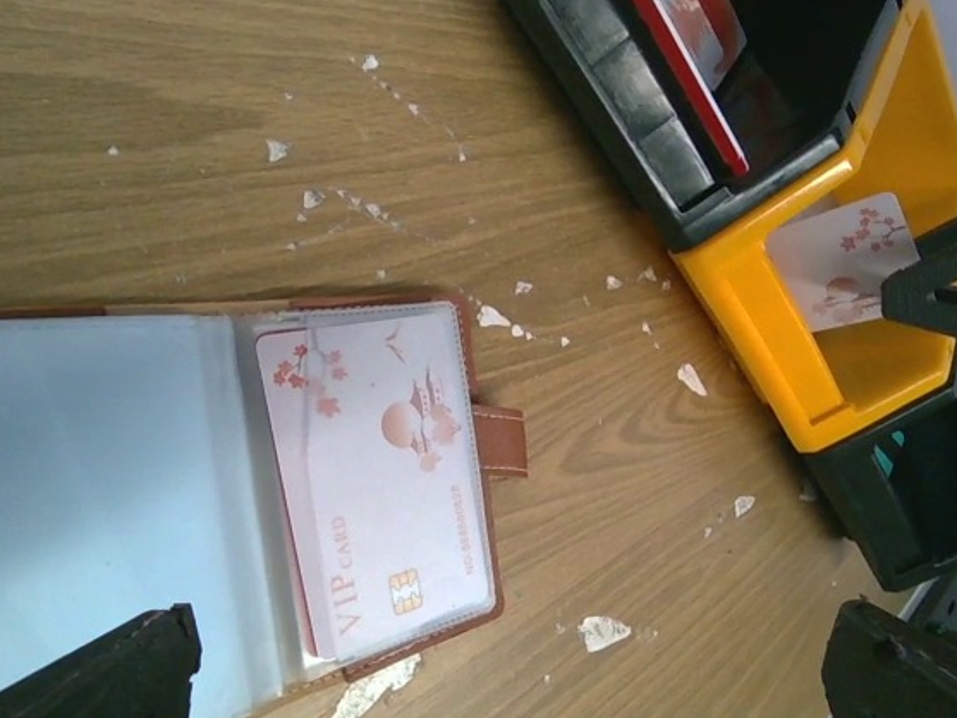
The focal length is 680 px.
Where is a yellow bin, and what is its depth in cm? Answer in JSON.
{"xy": [832, 382], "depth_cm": 28.8}
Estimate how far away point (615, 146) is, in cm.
23.7
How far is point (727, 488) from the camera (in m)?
0.316
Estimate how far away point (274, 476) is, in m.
0.167
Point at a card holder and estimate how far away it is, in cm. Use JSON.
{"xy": [117, 476], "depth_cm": 14.3}
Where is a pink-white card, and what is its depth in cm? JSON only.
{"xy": [370, 402], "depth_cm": 18.2}
